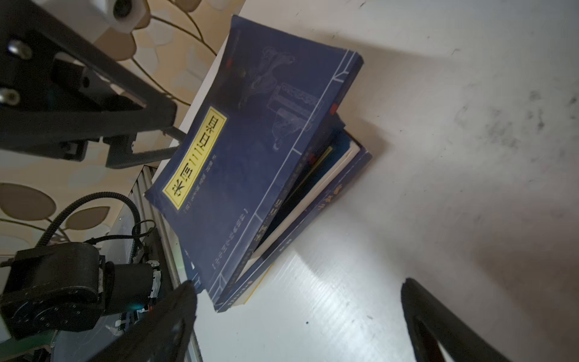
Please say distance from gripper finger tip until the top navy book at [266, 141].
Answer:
0.097 meters
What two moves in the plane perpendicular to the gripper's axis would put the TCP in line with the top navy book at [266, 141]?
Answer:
0.022 meters left, 0.043 meters up
